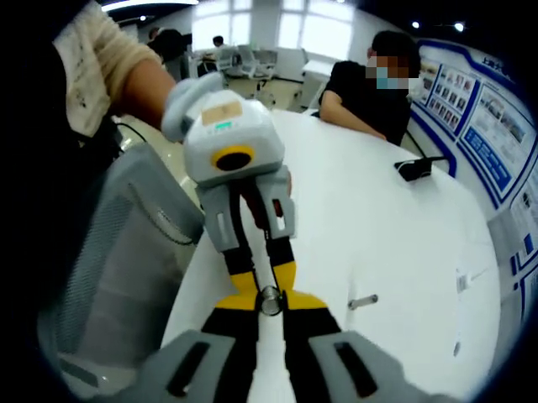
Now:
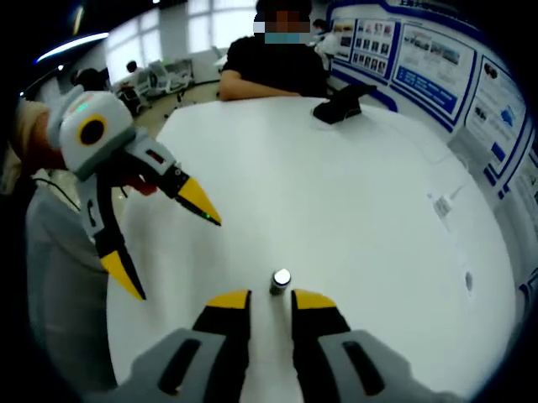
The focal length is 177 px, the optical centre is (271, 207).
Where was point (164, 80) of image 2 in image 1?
[249, 65]
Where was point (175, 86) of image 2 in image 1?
[258, 74]
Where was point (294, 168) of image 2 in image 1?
[376, 216]
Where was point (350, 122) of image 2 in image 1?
[420, 182]
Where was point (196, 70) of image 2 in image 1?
[280, 64]
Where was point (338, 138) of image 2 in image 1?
[409, 198]
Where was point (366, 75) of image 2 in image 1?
[438, 124]
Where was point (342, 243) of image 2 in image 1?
[391, 288]
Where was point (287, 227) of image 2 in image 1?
[362, 264]
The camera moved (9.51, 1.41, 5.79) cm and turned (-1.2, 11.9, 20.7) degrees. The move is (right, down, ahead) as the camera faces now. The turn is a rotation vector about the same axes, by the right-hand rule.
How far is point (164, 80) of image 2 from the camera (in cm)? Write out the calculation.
Match in image 1: (249, 65)
Lens distortion: too large to triangulate
Estimated depth ≈ 163.1 cm
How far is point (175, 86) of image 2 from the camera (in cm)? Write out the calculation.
Match in image 1: (258, 74)
Lens distortion: too large to triangulate
Estimated depth ≈ 170.6 cm
